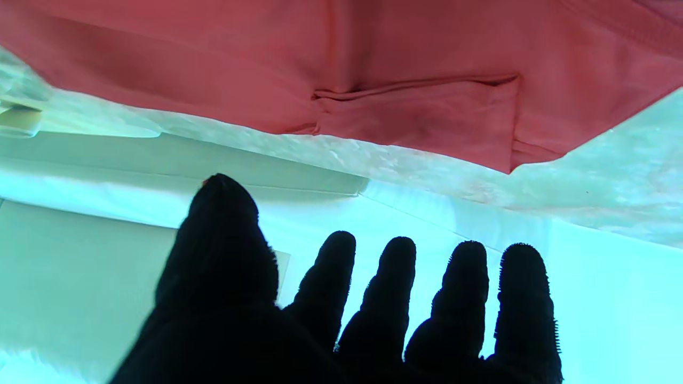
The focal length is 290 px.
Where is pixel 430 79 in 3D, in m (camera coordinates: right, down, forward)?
(0.057, -0.078, 0.193)

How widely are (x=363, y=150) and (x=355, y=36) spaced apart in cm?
15.6

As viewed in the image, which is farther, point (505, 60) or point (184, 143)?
point (184, 143)

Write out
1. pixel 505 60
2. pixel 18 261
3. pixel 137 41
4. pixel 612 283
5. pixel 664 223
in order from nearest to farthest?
pixel 505 60 < pixel 137 41 < pixel 664 223 < pixel 612 283 < pixel 18 261

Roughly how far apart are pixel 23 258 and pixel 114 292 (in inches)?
6.63

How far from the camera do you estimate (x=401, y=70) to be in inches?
7.57

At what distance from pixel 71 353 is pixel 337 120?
46.0cm

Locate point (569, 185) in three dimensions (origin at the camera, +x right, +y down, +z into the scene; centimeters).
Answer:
(21.4, -1.0, 27.6)

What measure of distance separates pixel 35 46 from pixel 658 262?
75.5 centimetres

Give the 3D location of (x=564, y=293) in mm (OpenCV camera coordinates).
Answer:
(269, 118, 355)

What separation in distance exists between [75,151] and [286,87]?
0.486 m

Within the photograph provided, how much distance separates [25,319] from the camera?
393 millimetres

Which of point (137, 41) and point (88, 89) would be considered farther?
point (88, 89)

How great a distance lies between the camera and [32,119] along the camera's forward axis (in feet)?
1.755

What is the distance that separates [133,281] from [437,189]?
1.439 feet

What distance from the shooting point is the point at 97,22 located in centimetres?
23.3

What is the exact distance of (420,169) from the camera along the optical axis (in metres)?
0.333

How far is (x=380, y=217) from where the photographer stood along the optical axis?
41.1 cm

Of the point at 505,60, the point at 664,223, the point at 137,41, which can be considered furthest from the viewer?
the point at 664,223

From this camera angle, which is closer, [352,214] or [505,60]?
[505,60]

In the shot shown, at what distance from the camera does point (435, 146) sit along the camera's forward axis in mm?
245

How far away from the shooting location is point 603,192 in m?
0.269

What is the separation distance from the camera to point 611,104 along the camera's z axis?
0.170 m
